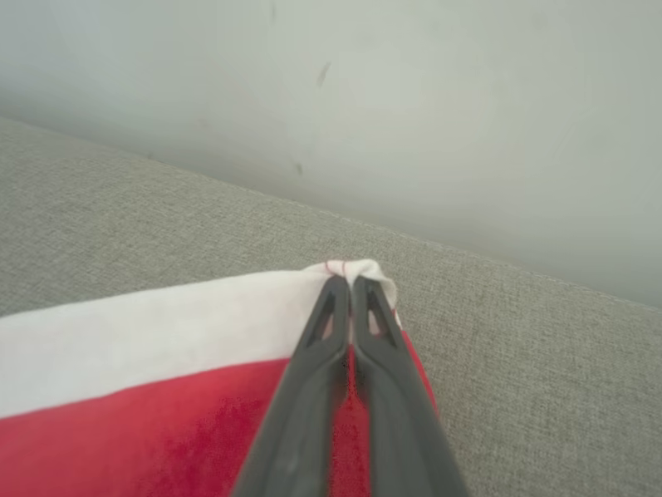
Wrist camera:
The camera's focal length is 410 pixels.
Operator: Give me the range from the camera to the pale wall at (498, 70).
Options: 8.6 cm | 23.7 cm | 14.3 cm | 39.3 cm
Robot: 23.7 cm
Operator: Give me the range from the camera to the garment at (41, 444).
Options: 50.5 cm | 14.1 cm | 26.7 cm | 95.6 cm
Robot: 14.1 cm
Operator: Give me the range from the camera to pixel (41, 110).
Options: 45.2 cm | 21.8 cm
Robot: 45.2 cm
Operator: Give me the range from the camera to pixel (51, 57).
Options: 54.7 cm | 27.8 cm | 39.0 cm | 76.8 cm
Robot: 39.0 cm
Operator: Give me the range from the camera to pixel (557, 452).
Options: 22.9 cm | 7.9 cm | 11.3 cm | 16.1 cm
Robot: 11.3 cm
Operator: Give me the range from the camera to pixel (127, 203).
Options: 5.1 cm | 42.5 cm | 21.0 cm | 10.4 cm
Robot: 21.0 cm
